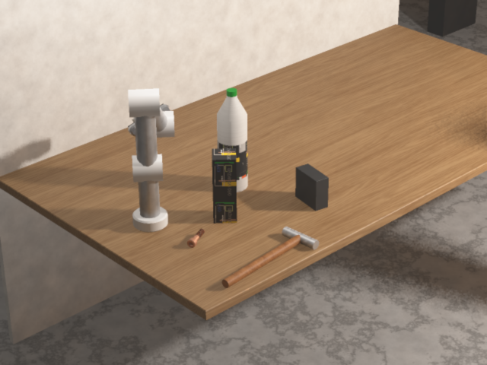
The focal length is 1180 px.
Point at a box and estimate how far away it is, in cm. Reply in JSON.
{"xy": [312, 187], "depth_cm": 335.1}
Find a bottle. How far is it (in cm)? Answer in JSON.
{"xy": [234, 134], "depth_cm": 337.9}
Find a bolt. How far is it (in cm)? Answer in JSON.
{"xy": [195, 239], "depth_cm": 319.9}
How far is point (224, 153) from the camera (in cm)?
324.7
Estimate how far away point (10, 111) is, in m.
3.509
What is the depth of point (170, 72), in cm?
390.4
